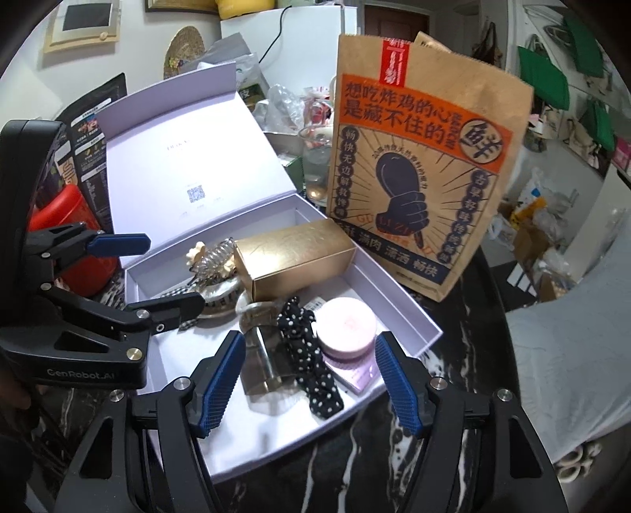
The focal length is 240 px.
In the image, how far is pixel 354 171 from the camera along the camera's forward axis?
0.681 ft

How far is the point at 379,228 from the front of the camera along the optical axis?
0.230 m

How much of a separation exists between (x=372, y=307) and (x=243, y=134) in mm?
270

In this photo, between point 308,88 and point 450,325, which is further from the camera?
point 308,88

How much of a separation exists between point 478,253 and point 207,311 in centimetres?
35.4

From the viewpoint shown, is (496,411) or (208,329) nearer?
(496,411)

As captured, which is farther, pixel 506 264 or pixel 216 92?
pixel 506 264

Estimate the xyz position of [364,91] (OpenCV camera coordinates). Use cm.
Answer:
(4.2, -13.9, 14.9)

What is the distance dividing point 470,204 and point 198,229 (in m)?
0.262

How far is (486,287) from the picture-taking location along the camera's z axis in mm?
252

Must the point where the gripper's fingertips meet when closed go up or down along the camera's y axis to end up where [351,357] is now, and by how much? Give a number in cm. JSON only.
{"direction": "down", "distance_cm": 3.3}

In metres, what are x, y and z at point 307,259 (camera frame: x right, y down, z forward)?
(-0.003, -0.008, 0.195)

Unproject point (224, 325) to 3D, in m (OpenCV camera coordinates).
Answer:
(-0.087, 0.056, 0.229)

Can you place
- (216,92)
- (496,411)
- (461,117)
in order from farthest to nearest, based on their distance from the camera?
(216,92) → (461,117) → (496,411)

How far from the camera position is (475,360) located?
194 millimetres

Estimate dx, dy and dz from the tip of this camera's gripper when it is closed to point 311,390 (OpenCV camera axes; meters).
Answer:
(-0.001, 0.054, 0.036)

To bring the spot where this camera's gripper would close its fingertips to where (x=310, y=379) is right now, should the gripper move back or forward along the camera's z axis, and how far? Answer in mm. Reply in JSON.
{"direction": "forward", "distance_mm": 40}

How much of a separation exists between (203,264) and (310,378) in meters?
0.132

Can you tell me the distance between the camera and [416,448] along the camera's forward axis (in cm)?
14.8

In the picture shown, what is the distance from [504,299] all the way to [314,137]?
3.867 feet

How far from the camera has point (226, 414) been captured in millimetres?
172

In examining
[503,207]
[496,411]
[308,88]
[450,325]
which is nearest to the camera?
[496,411]

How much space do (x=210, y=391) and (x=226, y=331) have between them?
0.165 m

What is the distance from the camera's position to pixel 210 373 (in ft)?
0.254

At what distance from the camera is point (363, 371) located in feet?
0.592

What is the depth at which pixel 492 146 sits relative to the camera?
11.8 cm

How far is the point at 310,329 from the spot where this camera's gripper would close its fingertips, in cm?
5.6
